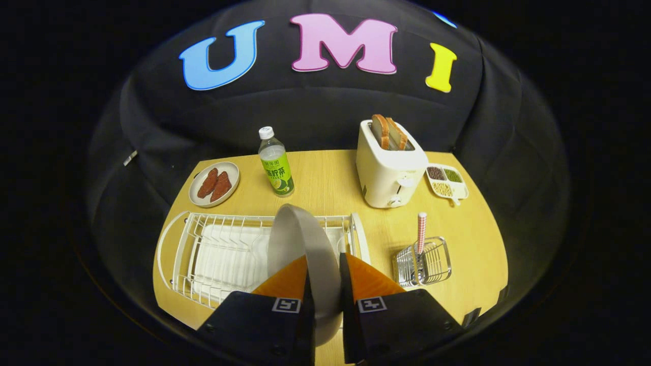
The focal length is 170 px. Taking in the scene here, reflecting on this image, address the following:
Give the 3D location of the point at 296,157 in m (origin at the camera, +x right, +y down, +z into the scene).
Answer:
(-0.115, -0.131, 0.566)

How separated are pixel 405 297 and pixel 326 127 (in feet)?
1.998

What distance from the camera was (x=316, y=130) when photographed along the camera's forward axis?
1.902ft

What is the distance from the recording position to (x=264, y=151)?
32.4 centimetres

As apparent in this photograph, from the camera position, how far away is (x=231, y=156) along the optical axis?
0.614 metres

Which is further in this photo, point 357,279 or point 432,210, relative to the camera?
point 432,210

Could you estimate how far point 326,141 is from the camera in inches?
24.56

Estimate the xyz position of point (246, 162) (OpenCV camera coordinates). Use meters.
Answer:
(-0.303, -0.116, 0.551)

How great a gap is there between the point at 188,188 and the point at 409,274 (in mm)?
736

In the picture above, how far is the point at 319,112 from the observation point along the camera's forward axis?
51.9 centimetres

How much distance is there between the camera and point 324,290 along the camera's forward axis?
0.085 metres

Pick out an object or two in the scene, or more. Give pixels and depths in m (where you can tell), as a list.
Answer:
- white toaster [388, 170]: 0.302 m
- wooden table [330, 178]: 0.491 m
- small dish [214, 184]: 0.444 m
- white wire dish rack [213, 248]
- divided tray [447, 180]: 0.446 m
- green-label bottle [275, 162]: 0.340 m

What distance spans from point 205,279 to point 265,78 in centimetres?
66.5

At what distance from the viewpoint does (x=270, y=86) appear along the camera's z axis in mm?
405

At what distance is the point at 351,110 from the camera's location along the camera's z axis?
0.524m

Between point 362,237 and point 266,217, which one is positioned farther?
point 266,217

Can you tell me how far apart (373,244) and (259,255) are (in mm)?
251

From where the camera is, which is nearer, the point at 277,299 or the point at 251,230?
the point at 277,299
